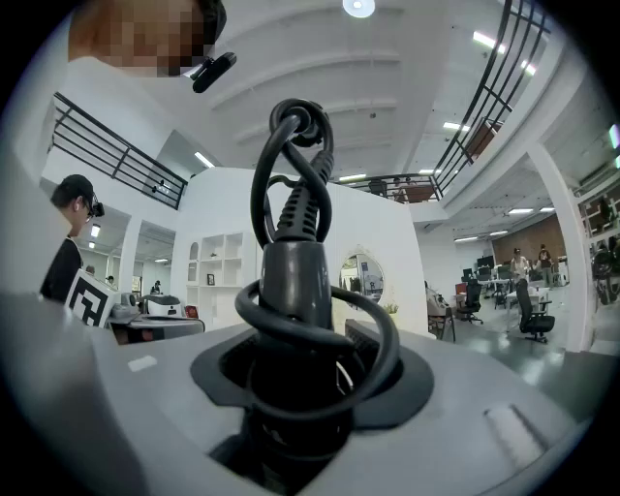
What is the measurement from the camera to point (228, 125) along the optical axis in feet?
10.529

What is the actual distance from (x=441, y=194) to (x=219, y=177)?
4.944 meters

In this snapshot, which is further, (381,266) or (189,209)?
(189,209)

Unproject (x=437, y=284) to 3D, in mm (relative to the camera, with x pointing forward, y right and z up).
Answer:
(3232, 3594, -1044)

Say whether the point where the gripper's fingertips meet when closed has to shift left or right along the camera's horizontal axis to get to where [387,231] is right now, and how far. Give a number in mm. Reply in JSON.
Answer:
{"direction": "right", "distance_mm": 836}

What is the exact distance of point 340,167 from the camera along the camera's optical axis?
5317 millimetres

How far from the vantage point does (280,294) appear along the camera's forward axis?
7.1 centimetres

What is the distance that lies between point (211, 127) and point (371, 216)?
194.33 inches

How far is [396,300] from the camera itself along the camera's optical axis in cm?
124.4

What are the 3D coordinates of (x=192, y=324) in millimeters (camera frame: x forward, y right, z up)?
(161, -168, -111)

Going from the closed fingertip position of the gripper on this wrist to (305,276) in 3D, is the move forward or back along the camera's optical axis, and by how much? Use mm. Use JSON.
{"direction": "back", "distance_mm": 34}

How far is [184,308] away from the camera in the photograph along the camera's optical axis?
174.7 centimetres

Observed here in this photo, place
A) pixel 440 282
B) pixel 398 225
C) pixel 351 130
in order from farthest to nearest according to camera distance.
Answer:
pixel 351 130 > pixel 440 282 > pixel 398 225

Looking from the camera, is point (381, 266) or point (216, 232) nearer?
point (381, 266)

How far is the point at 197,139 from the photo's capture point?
3.068 m

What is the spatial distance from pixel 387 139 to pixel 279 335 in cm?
572.8

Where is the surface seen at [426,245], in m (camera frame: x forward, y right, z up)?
(3.571, 3.432, 0.045)

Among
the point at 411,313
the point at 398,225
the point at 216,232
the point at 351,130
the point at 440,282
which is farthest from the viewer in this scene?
the point at 351,130

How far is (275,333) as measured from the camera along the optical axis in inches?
2.40

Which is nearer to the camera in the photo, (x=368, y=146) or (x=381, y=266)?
(x=381, y=266)

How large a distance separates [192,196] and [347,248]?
3.228 meters

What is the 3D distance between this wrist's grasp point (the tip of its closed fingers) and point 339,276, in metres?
1.360

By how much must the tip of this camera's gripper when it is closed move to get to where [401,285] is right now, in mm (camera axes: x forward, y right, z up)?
(1167, 920, -325)

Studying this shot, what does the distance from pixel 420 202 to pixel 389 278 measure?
268.3 centimetres

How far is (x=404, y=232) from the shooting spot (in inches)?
55.18

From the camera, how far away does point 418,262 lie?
130.1 cm

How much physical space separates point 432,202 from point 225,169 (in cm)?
457.2
